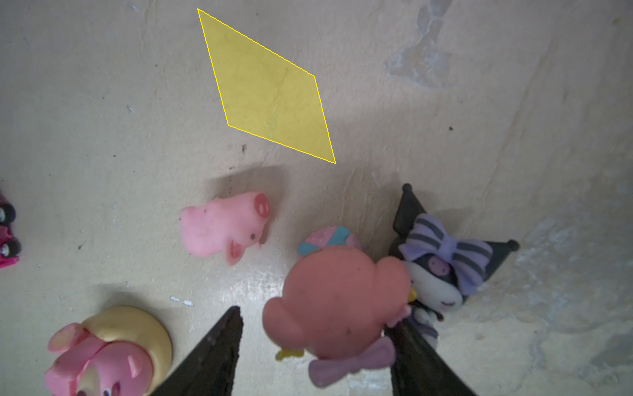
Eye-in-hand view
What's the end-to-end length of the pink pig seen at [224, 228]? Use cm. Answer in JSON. {"answer_cm": 4.3}
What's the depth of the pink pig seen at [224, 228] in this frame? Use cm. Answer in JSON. {"answer_cm": 10.2}
